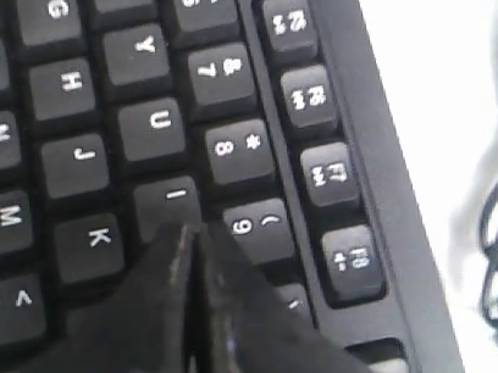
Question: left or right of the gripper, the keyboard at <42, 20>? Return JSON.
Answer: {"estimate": "left"}

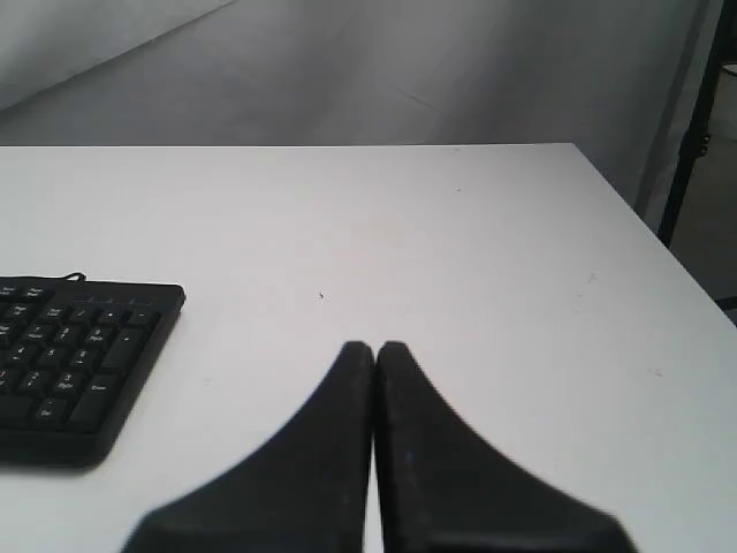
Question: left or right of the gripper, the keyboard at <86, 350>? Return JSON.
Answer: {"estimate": "left"}

